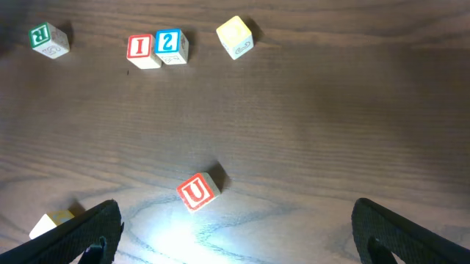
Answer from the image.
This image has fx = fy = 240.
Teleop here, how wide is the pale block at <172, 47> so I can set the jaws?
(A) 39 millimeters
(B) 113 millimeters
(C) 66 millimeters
A

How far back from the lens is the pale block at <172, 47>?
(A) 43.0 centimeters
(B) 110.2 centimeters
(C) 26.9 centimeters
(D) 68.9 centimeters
C

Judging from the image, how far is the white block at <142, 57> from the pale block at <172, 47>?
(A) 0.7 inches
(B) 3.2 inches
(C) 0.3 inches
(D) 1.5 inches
D

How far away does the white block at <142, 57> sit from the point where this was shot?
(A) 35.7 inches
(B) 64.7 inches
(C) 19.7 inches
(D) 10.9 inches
D

